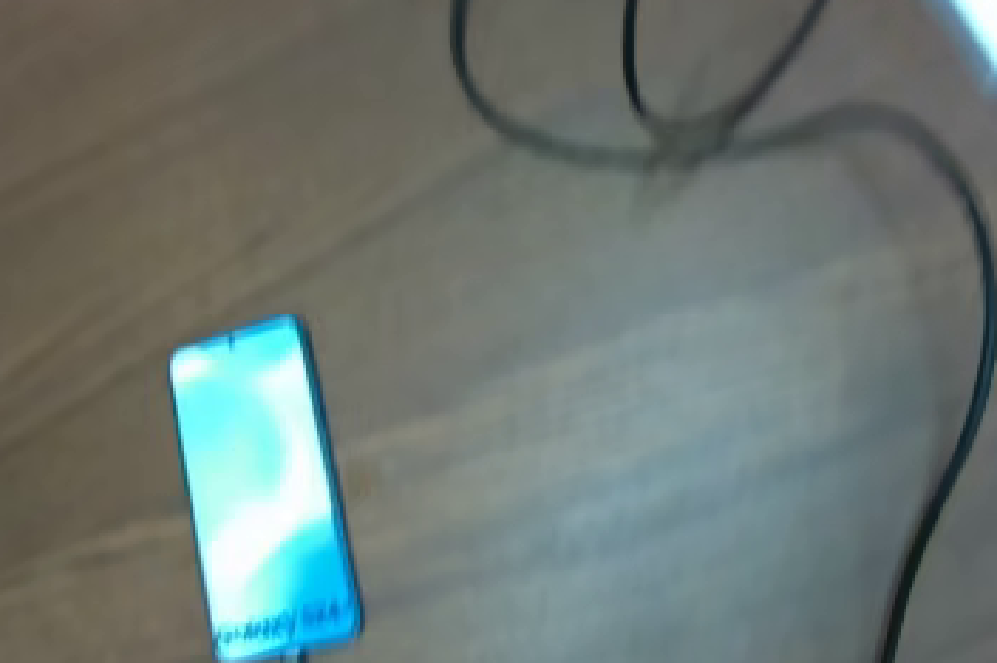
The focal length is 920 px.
The estimated length of the phone is 157 mm.
Seen from the camera, the phone lies at a depth of 432 mm.
